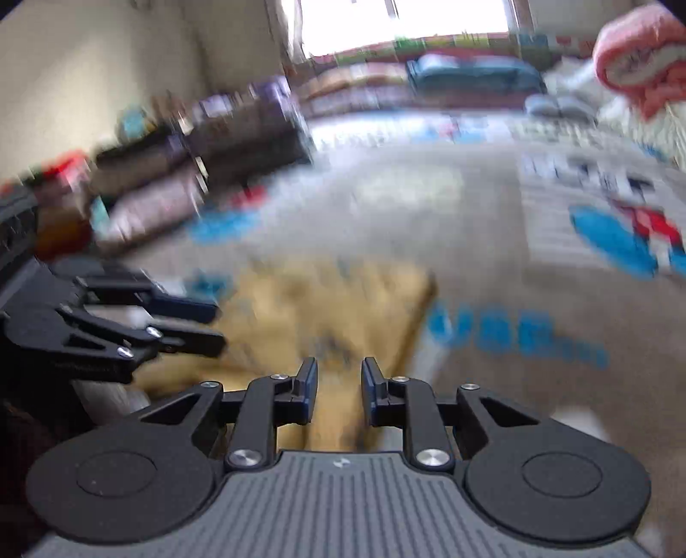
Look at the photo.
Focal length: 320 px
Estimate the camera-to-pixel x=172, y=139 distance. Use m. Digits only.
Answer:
0.57
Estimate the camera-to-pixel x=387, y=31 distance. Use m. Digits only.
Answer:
1.37
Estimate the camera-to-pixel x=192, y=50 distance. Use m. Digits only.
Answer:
1.74
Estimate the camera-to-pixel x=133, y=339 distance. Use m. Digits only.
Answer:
0.15
